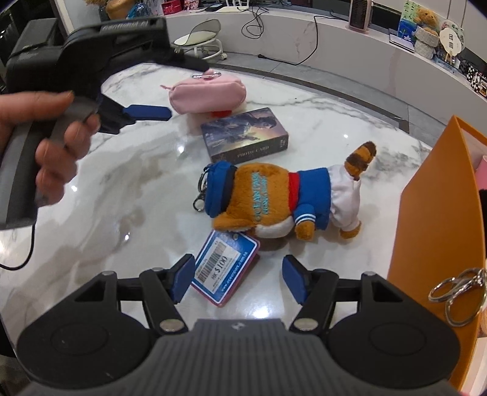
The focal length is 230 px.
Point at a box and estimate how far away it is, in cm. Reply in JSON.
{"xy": [247, 134], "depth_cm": 23.9}
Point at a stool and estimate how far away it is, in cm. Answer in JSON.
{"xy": [201, 41], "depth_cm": 108.1}
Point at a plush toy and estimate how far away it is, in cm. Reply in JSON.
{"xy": [280, 198], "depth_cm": 16.3}
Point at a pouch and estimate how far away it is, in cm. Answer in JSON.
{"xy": [210, 93], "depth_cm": 23.6}
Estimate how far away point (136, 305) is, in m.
0.172
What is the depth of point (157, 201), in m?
0.235
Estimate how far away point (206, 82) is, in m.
0.233
